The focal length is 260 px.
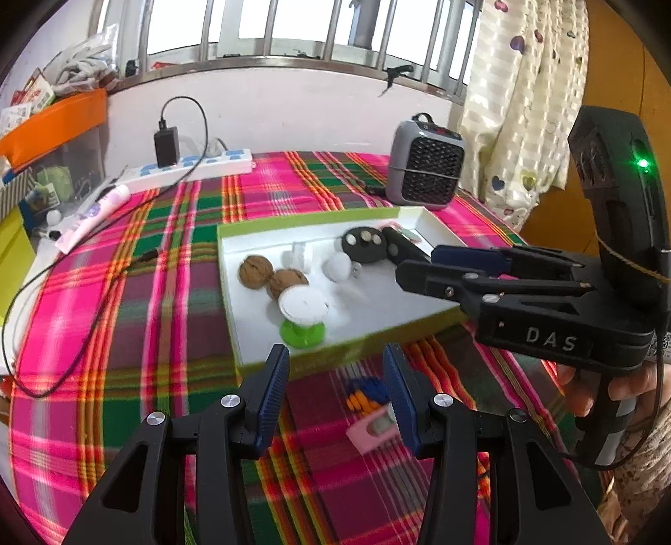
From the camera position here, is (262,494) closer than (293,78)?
Yes

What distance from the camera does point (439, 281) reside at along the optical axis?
0.126m

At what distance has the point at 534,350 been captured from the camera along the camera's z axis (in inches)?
2.80

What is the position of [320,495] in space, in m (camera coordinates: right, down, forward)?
(-0.008, 0.126, 0.107)

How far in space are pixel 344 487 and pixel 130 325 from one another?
20.3 cm

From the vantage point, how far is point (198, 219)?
28.5cm

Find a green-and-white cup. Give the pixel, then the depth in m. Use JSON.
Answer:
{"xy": [303, 315], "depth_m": 0.162}

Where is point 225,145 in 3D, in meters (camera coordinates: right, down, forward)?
(-0.246, -0.289, 0.502)

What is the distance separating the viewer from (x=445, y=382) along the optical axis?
17.3 cm

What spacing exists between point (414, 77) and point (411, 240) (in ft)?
1.939

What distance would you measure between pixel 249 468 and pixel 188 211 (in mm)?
306

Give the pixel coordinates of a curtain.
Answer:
(525, 102)

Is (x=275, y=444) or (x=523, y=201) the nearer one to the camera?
(x=275, y=444)

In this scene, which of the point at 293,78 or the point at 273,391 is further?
the point at 293,78

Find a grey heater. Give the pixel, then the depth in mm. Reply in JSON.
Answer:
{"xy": [423, 162], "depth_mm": 324}

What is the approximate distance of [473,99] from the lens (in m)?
0.540

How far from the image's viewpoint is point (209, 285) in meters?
0.211

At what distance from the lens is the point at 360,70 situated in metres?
0.481

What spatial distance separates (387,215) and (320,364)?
0.644 feet

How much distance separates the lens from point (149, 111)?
14.58 inches
